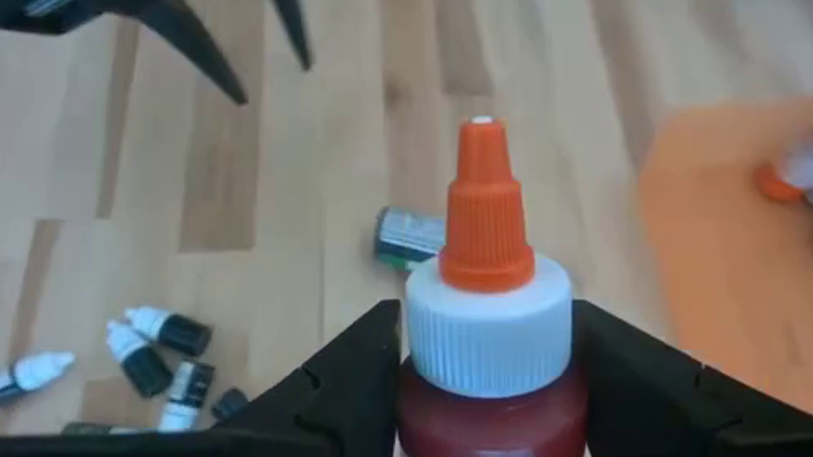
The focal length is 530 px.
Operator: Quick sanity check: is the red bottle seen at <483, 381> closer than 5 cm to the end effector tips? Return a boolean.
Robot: True
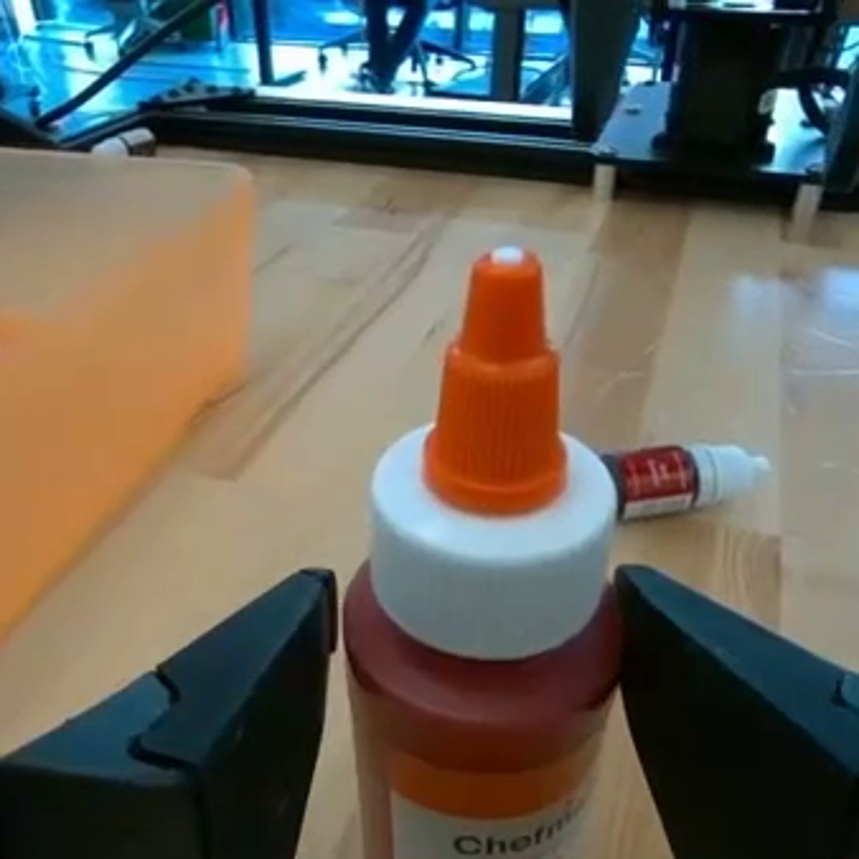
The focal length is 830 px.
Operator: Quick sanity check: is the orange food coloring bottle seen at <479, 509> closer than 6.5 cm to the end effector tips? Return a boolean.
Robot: True
